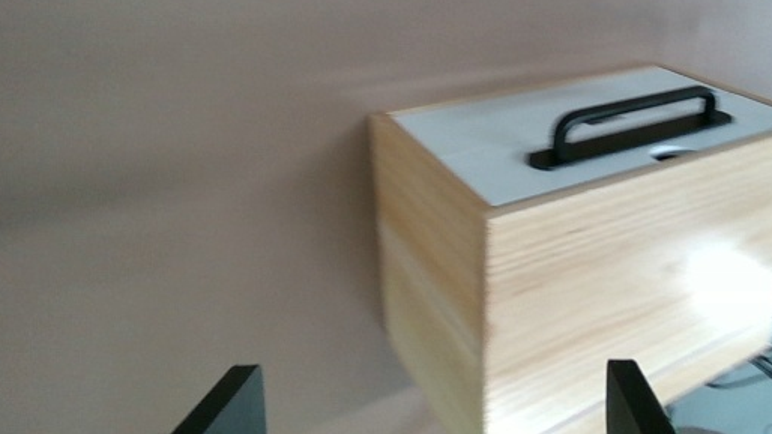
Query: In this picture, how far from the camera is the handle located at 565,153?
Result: 42 cm.
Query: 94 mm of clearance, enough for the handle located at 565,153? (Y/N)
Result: Y.
